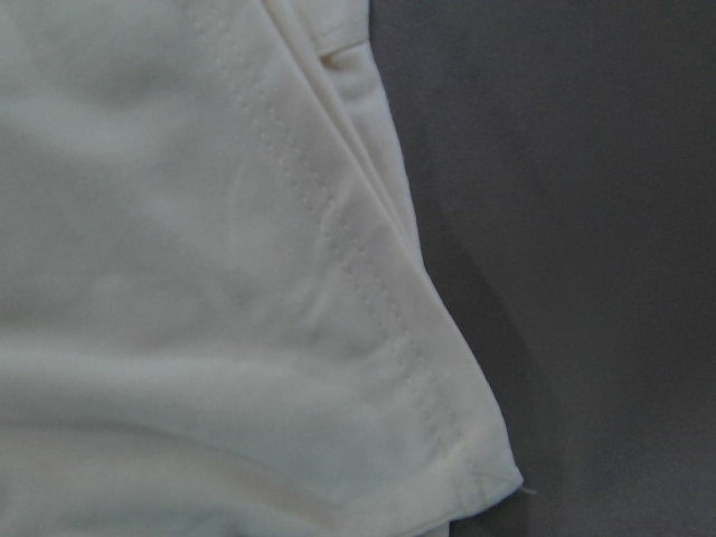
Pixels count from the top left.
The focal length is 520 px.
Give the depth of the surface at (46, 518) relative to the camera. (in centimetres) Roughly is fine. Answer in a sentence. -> The surface at (46, 518) is at a depth of 14 centimetres.
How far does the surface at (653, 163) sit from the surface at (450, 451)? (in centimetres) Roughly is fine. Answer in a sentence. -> As the crow flies, the surface at (450, 451) to the surface at (653, 163) is 10 centimetres.
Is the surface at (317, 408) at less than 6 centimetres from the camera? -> no
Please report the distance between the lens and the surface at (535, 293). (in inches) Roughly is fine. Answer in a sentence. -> The distance from the camera to the surface at (535, 293) is 6 inches.
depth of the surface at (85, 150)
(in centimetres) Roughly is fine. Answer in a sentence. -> Looking through the camera, the surface at (85, 150) is about 13 centimetres away.
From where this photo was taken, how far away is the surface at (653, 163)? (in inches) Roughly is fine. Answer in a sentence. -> The surface at (653, 163) is at a depth of 6 inches.
